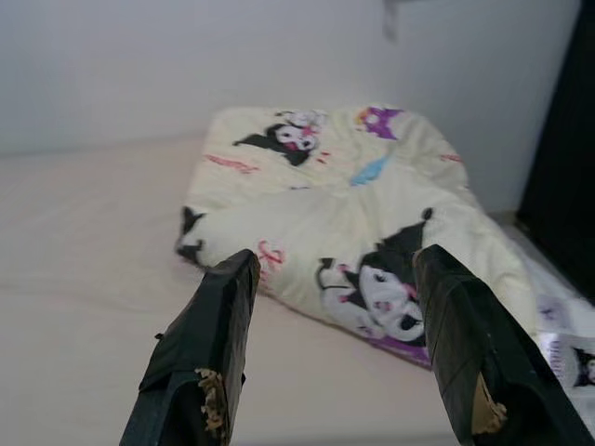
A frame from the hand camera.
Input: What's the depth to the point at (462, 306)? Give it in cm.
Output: 7.5 cm
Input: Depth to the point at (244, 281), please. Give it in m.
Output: 0.090 m
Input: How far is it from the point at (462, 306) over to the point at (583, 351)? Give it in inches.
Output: 16.3 in
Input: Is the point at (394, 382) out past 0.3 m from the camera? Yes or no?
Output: yes
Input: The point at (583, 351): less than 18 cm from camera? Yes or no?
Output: no
